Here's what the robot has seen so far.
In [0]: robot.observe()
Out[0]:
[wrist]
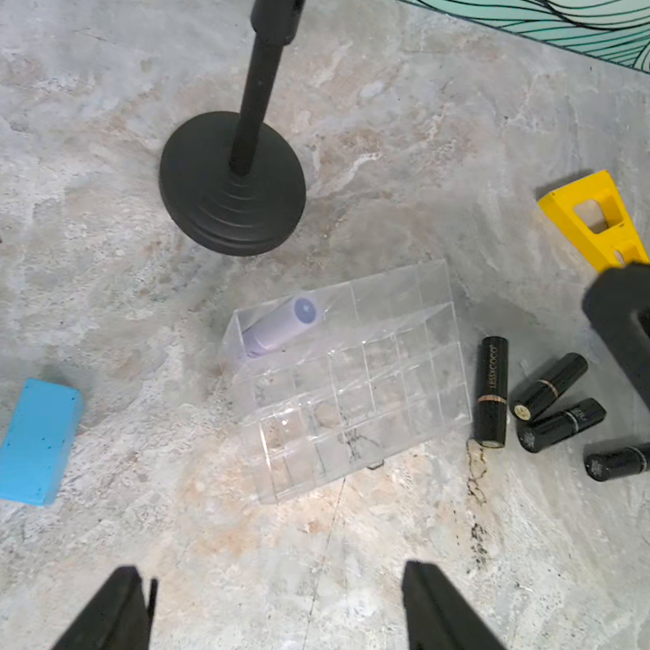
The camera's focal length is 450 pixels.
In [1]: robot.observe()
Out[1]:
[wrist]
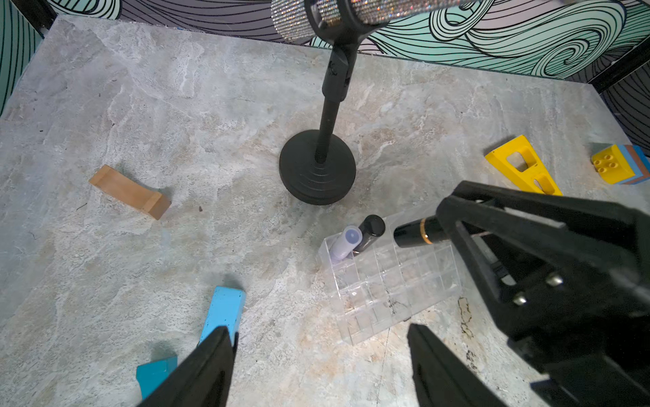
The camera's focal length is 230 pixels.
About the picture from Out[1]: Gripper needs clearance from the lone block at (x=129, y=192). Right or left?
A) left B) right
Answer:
B) right
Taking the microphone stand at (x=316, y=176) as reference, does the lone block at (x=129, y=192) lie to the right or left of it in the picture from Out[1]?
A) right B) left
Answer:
B) left
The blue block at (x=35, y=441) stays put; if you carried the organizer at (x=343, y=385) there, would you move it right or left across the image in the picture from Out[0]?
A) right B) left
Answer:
B) left
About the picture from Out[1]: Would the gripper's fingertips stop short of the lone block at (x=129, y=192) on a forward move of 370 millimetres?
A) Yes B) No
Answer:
B) No
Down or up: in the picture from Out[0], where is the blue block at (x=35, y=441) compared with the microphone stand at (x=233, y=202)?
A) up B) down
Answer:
B) down
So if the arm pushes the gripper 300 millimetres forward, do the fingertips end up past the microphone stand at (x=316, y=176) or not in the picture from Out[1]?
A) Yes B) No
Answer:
A) Yes
